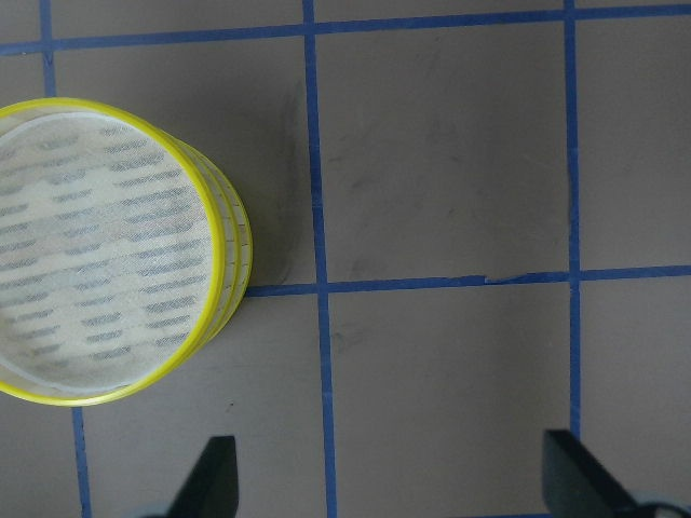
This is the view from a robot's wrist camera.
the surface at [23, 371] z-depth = 37.9 cm
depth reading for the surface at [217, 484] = 12.4 cm
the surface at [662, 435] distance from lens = 48.2 cm
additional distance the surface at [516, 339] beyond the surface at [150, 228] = 9.4 cm
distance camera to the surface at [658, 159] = 45.9 cm
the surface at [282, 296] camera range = 47.4 cm
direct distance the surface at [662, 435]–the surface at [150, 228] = 50.6 cm
